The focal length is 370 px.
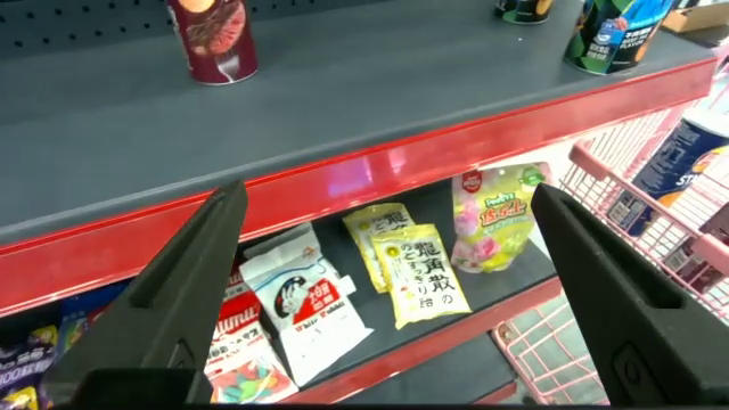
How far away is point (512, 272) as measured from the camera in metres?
0.684

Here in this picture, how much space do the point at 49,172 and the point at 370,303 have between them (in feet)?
1.563

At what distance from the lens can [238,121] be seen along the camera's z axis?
0.298 metres

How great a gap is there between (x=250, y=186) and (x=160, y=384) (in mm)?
198

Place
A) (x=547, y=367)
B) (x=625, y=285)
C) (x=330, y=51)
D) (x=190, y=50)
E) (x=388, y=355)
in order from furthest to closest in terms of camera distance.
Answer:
(x=547, y=367) > (x=388, y=355) > (x=330, y=51) > (x=190, y=50) > (x=625, y=285)

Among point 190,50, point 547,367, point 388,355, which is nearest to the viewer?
point 190,50

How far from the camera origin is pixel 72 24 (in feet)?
1.272

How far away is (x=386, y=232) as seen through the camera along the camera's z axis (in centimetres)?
71.0

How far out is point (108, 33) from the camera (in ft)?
1.329

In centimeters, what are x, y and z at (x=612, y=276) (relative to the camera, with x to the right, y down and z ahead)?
(5.9, 1.5, 9.0)

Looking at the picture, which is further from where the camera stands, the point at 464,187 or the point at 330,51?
the point at 464,187

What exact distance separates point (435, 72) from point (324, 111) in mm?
121

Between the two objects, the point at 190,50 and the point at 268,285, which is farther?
the point at 268,285

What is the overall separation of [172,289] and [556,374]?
1118 mm

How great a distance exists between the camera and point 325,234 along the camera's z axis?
72.6 centimetres

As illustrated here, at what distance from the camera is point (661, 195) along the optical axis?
566 millimetres

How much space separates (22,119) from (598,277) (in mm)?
419

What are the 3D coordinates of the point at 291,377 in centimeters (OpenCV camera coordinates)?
(-11.1, 24.5, 55.5)

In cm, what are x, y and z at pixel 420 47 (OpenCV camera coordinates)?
(5.9, -17.7, 39.7)

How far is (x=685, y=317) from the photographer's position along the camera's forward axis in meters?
0.078

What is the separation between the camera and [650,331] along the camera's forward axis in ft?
0.251

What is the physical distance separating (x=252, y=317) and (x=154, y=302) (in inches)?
20.33

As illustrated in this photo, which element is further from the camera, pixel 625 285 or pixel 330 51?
pixel 330 51
